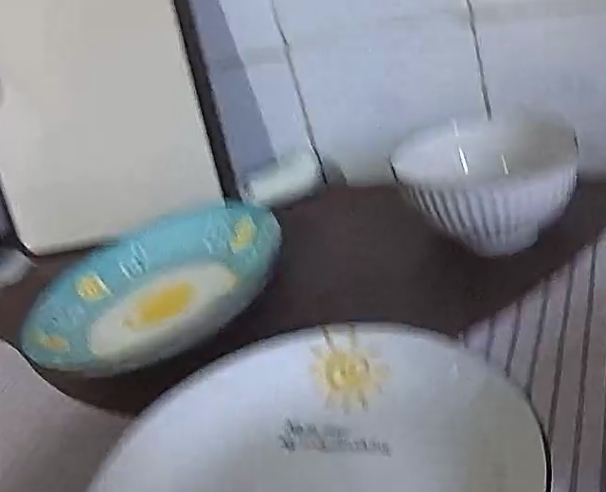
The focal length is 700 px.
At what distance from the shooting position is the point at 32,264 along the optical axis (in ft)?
2.198

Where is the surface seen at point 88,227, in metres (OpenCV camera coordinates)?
(-0.199, -0.024, 0.638)

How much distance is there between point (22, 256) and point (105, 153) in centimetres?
17.6

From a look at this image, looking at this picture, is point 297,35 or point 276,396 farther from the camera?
point 297,35

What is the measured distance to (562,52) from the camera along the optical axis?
46.7 centimetres

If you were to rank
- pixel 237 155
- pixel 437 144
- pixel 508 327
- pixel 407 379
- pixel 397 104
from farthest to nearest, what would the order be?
pixel 237 155 → pixel 397 104 → pixel 437 144 → pixel 508 327 → pixel 407 379

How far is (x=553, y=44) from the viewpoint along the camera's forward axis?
0.467 meters

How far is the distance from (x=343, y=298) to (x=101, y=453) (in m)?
0.170

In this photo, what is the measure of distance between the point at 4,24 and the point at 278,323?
0.403m

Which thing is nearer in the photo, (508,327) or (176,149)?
(508,327)

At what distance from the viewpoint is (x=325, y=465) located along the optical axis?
0.299 metres

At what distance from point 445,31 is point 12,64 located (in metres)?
0.381

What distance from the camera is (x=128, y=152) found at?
58.9 centimetres

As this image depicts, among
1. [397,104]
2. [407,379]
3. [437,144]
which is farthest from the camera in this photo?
[397,104]

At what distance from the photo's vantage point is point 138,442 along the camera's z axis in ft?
1.048

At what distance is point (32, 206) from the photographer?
25.93 inches

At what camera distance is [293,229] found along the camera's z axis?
53.9 centimetres

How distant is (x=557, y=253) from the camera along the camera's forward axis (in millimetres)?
407

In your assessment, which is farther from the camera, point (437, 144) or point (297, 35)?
point (297, 35)

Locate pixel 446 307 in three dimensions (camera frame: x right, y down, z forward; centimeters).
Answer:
(8.0, 3.4, 38.7)

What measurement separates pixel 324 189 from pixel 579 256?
0.807ft

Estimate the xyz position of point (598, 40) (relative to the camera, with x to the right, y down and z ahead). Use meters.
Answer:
(0.200, -0.155, 0.451)

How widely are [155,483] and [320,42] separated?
0.366 metres
